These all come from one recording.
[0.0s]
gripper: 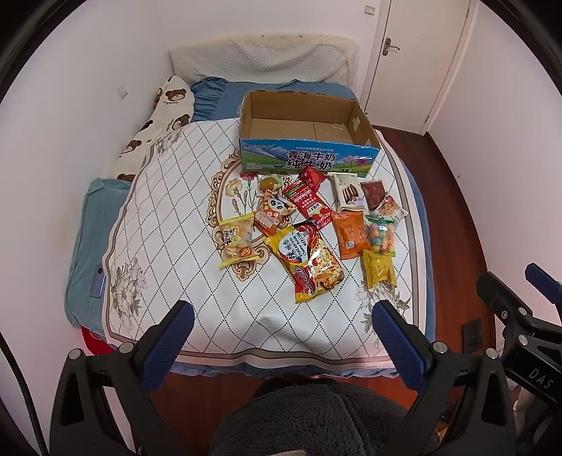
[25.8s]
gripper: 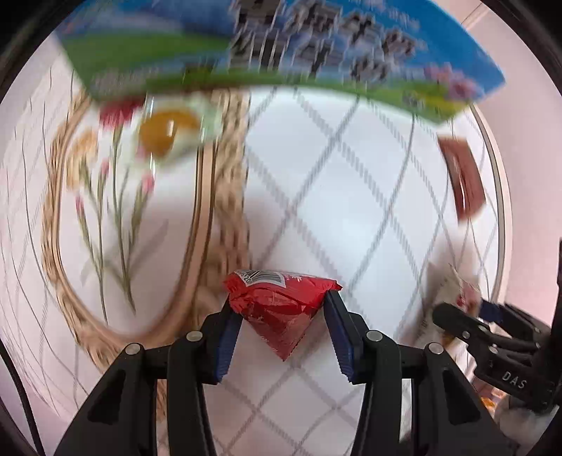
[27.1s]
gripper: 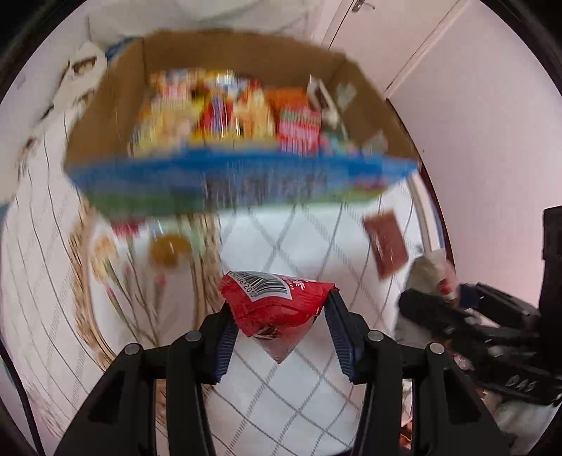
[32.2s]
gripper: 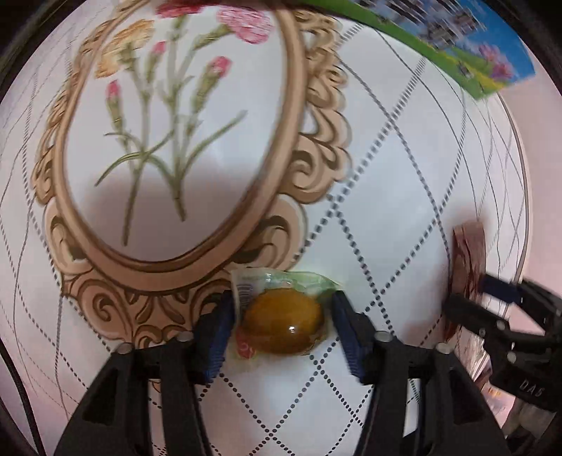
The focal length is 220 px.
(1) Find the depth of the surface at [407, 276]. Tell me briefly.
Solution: 4.2 inches.
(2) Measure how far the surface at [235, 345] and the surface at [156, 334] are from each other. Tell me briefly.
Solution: The distance is about 1.7 inches.
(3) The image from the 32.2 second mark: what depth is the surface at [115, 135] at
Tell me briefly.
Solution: About 2.9 inches.
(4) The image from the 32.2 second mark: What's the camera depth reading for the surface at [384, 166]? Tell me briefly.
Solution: About 3.8 inches from the camera.
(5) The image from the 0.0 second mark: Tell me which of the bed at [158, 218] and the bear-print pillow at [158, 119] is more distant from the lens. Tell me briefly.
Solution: The bear-print pillow is farther.
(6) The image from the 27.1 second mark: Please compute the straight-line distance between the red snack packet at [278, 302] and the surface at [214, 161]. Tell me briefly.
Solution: About 4.0 inches apart.
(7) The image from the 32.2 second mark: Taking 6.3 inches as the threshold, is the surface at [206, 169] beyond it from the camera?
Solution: no
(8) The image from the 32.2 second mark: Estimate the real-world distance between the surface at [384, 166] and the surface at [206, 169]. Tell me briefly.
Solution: Around 3.4 inches.
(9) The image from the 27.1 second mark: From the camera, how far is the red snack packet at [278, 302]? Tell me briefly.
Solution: The depth is 3.7 inches.
